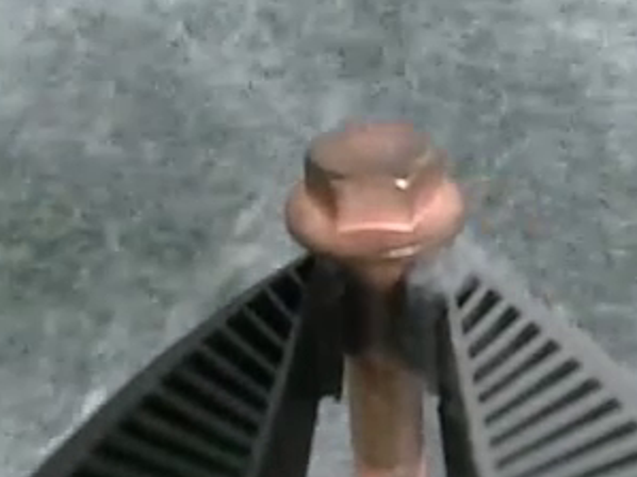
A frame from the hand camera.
If I'm looking through this camera, how far away is point x=131, y=147? Roughly is fine. The camera is 20 cm from point x=131, y=147.
If I'm looking through this camera, how far away is the held bolt at pixel x=376, y=192? Roughly is fine. The camera is 11 cm from the held bolt at pixel x=376, y=192.
If I'm looking through this camera, how far away is point x=194, y=207? Roughly is fine. The camera is 20 cm from point x=194, y=207.
If I'm looking through this camera, how far away is point x=99, y=243? Roughly is fine. The camera is 19 cm from point x=99, y=243.
If I'm looking through this camera, how far away is point x=574, y=79? Roughly is fine. The camera is 21 cm from point x=574, y=79.
If I'm looking through this camera, how far away is point x=143, y=309? Roughly is fine. The camera is 19 cm from point x=143, y=309.
Point x=11, y=277 — depth? Roughly is fine. Its depth is about 19 cm.
